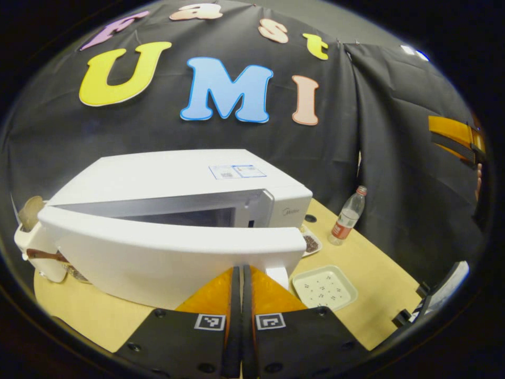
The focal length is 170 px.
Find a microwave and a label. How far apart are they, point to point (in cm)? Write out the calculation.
Microwave: pixel (146, 229), depth ≈ 12.3 cm
Label: pixel (234, 171), depth ≈ 29.4 cm
Gap across the image ≈ 10.4 cm
Depth gap = 29.4 − 12.3 = 17.1 cm
Total distance = √(gap across the image² + depth gap²) = √(10.4² + 17.1²) = 20.0 cm
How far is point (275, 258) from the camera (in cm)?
13.4
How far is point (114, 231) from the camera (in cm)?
11.1
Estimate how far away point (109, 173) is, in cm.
24.3
